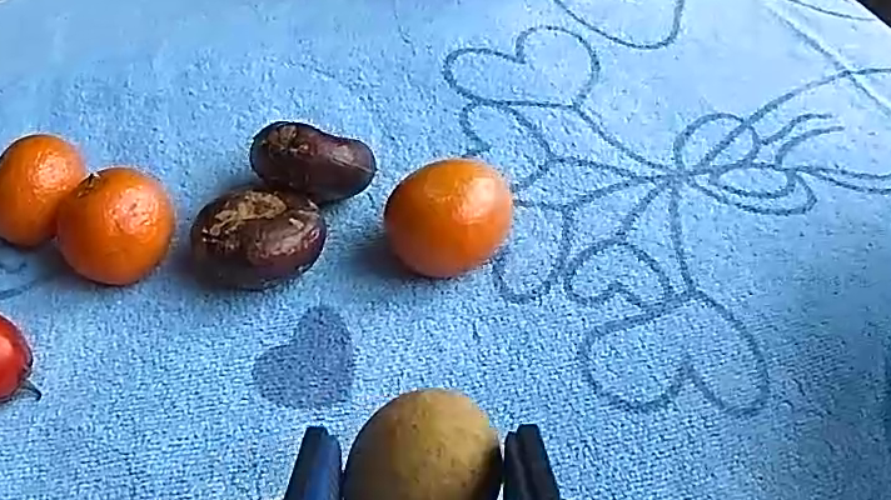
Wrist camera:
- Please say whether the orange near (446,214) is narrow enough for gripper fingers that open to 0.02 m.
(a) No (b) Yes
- (a)
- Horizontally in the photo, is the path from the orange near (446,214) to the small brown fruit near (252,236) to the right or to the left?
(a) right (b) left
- (b)
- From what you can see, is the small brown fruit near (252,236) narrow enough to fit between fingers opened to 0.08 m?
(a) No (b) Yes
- (b)
